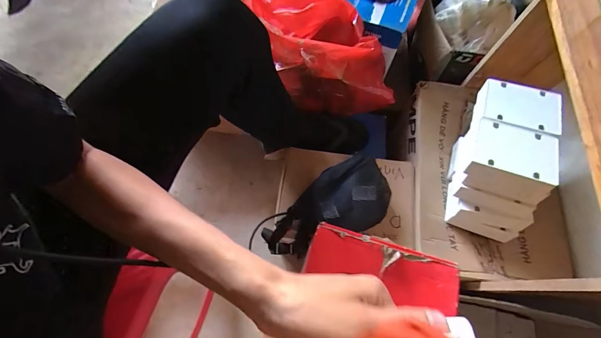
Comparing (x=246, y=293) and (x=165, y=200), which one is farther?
(x=165, y=200)

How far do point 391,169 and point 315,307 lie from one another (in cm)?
53.8

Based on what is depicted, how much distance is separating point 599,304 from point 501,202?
8.53 inches

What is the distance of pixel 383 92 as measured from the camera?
0.73m

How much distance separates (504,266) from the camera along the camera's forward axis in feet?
2.04

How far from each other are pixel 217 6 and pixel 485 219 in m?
0.62

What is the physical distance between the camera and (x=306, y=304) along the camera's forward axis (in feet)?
0.73

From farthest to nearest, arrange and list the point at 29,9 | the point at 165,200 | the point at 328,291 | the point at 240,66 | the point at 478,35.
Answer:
the point at 29,9 → the point at 478,35 → the point at 240,66 → the point at 165,200 → the point at 328,291

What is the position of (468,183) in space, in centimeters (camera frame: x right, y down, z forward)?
(32.0, 2.7, 57.6)

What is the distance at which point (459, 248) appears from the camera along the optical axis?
64.0cm

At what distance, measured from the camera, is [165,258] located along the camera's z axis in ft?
0.95

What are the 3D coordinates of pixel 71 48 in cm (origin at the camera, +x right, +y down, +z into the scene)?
(-103.8, -54.5, 137.0)

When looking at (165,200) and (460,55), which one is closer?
(165,200)

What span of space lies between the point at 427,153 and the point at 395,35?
0.30 meters

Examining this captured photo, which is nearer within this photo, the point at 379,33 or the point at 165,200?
the point at 165,200

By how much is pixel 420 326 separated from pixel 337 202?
1.375 ft

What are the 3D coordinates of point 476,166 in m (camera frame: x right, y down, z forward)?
(0.310, -0.004, 0.532)

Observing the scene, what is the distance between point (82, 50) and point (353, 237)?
1543 mm

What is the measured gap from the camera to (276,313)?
0.741 feet

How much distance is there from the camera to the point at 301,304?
222 mm

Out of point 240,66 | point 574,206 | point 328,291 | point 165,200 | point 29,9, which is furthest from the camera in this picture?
point 29,9

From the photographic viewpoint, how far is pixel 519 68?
718mm

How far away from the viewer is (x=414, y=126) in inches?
30.12
